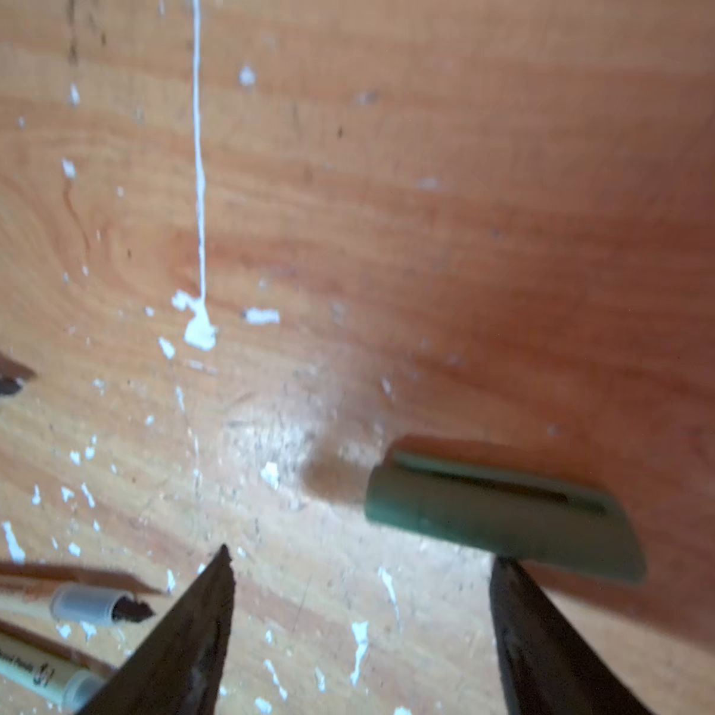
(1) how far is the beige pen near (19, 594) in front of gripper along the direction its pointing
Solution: Around 1.5 inches.
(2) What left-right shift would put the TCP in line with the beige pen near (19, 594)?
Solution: Left by 5.2 inches.
